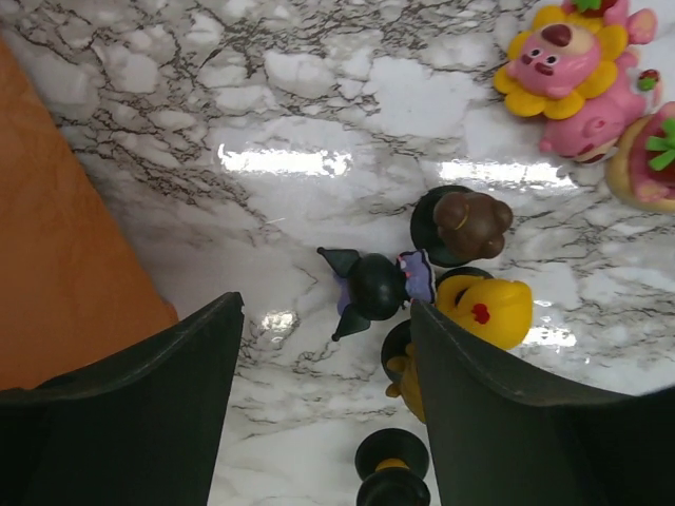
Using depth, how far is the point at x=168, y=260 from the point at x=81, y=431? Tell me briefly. My estimate is 7.8 inches.
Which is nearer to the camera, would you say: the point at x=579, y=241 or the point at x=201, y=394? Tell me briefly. Going with the point at x=201, y=394.
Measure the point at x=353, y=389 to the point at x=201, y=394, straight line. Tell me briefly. Best guess: 6.1 inches.
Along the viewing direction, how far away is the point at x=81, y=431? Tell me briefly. 2.5 inches.
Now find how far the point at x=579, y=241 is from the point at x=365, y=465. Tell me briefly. They're about 7.4 inches apart.
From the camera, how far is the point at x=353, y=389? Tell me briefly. 10.1 inches, roughly.
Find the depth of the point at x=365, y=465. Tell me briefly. Somewhere near 10.1 inches.
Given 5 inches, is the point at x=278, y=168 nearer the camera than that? no
